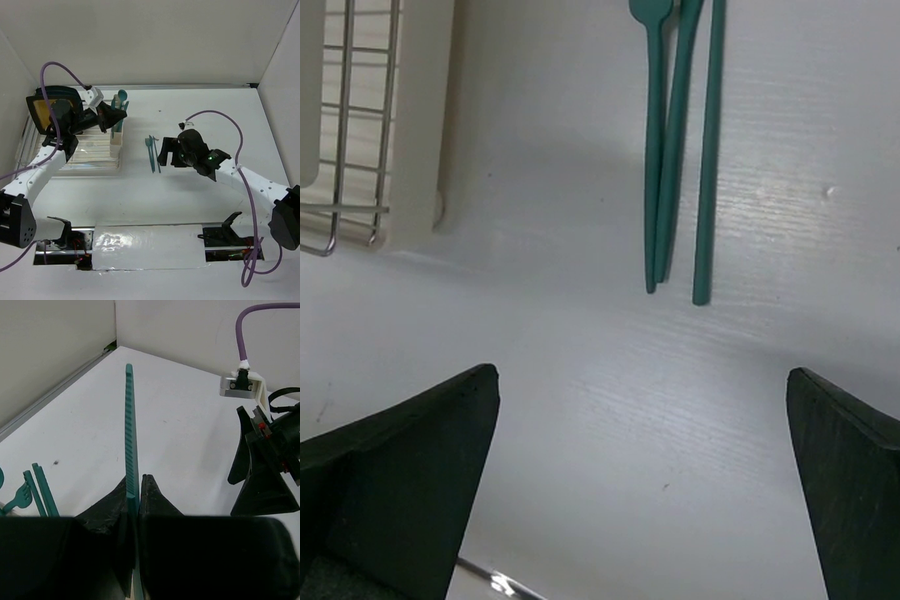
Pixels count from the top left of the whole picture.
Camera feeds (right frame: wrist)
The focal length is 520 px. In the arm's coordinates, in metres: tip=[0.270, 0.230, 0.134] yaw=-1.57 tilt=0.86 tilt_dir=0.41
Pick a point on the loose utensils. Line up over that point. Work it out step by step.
Loose utensils: pixel (677, 145)
Spot straight below the gripper: (750, 329)
Error right in the image: about -0.038 m
Error up in the image: about 0.090 m
Image right, in the arm's axes = (cos(yaw), sin(yaw)) = (cos(-1.57), sin(-1.57)) = (0.001, -1.000)
Image up, in the arm's axes = (-sin(yaw), cos(yaw)) = (1.000, 0.001)
Move = error right * image right + error up * image up = -0.038 * (0.001, -1.000) + 0.090 * (1.000, 0.001) = (0.090, 0.038) m
Target = tip + move = (0.270, 0.230) + (0.090, 0.038) = (0.360, 0.268) m
Distance to move = sqrt(0.090^2 + 0.038^2) = 0.098 m
Lined up already (within 0.02 m)? 0.098 >= 0.02, so no
